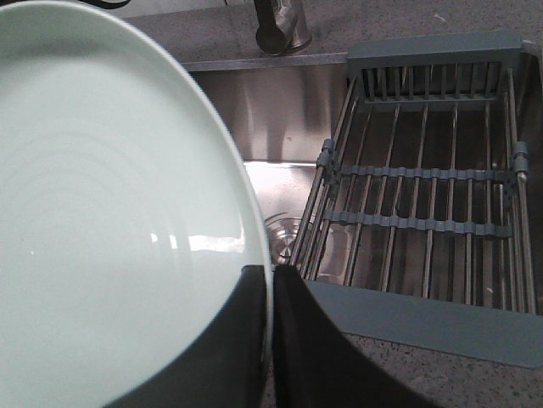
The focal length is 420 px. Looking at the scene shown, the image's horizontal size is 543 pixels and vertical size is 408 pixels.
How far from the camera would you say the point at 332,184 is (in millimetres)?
451

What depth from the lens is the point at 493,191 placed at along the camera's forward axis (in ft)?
1.371

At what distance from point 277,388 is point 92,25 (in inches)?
4.74

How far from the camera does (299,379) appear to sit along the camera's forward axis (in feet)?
0.213

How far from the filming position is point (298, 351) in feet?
0.243

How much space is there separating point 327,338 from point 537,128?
1.361 ft

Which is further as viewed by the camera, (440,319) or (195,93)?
(440,319)

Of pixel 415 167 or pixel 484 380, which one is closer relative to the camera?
pixel 484 380

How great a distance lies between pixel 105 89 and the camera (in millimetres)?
152

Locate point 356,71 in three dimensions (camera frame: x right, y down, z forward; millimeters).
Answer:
(107, -151, 526)

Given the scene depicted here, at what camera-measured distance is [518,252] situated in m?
0.340

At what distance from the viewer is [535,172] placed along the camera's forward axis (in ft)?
1.230

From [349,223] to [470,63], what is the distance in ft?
0.726

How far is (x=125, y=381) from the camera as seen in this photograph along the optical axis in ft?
0.481

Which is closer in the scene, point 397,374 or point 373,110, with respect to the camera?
point 397,374

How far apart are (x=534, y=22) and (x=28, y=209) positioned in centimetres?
55.0

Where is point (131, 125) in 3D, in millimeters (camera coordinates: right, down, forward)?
(-51, -24, 152)

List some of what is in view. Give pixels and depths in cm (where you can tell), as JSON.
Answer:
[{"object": "plate", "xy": [111, 213], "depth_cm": 15.3}, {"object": "wire rack", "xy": [424, 178]}]
